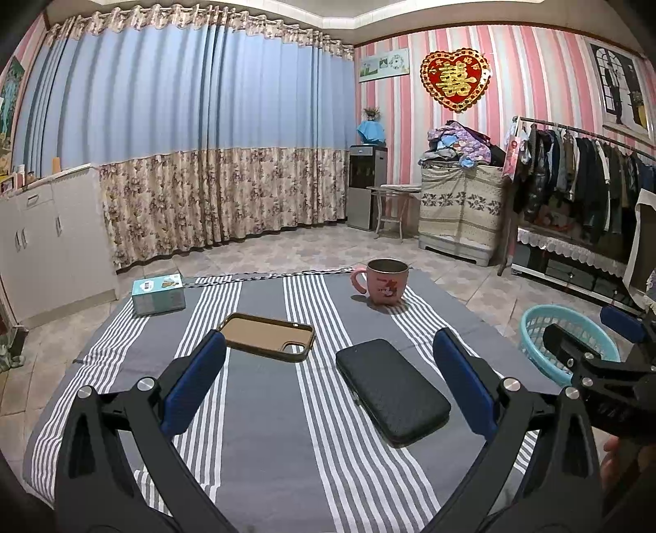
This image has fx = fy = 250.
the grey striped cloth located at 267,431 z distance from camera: 0.21m.
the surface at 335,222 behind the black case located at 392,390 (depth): 3.06m.
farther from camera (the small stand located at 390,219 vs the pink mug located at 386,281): The small stand.
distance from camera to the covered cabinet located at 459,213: 1.95m.
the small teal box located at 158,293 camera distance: 0.39m.
